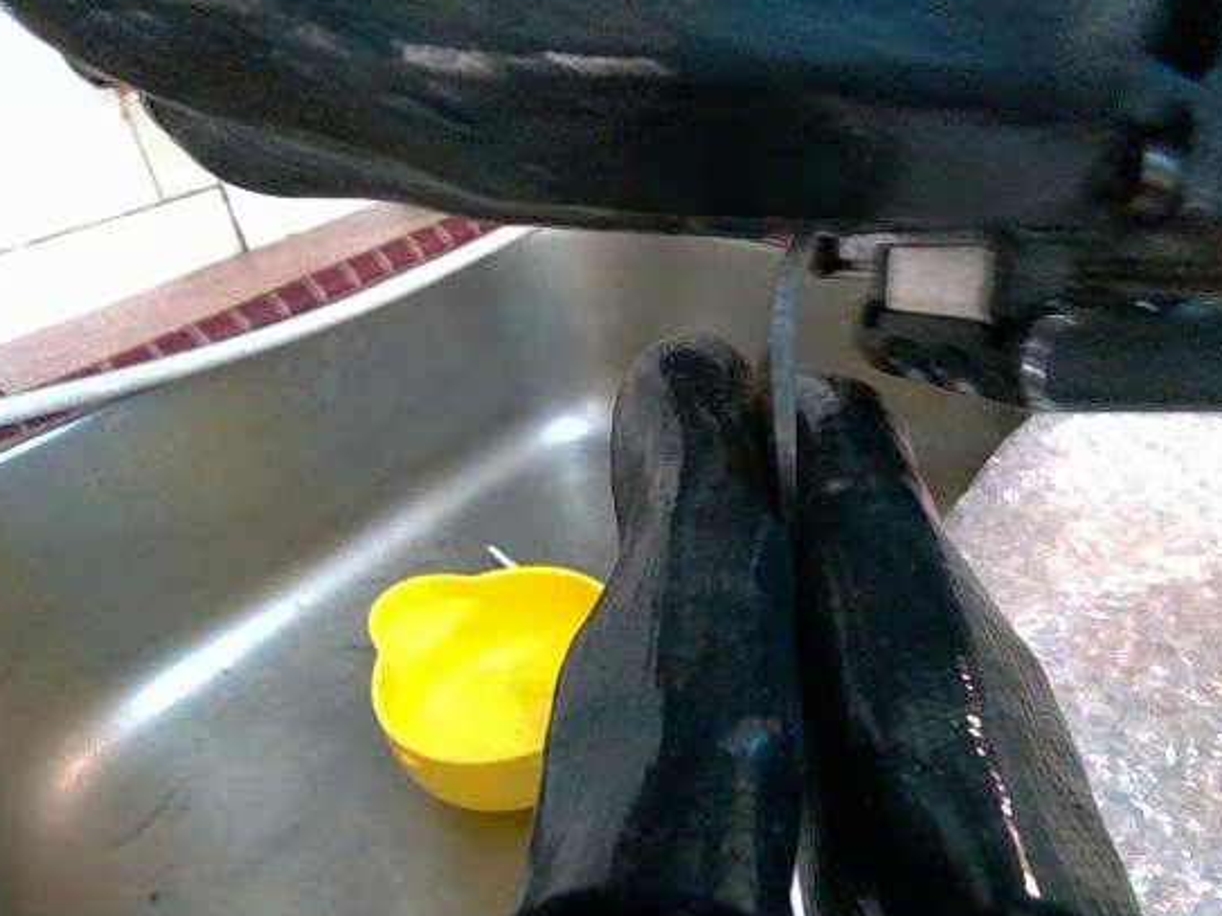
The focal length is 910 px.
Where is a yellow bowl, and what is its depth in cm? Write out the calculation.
Location: (473, 649)
Endpoints: (427, 788), (494, 571)
Span in pixels = √((494 - 427)² + (788 - 571)²) = 227 px
Physical span ≈ 9.7 cm
Depth = focal length × physical span / span in pixels = 910 × 9.7 / 227 = 38.9 cm
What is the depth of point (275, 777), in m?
0.382
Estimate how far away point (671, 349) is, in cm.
10.2
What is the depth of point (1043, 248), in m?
0.079
